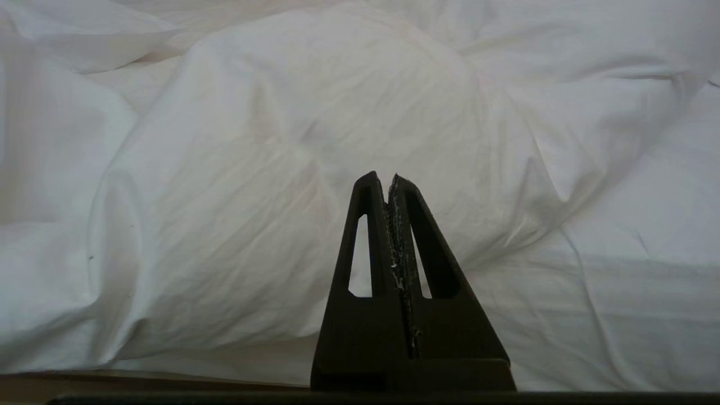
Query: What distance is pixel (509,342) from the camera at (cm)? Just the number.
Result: 37.1
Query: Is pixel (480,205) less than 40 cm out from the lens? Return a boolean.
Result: true
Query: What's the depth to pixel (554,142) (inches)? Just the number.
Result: 11.8
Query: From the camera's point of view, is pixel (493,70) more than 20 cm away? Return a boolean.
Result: true
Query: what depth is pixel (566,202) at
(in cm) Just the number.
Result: 30.0
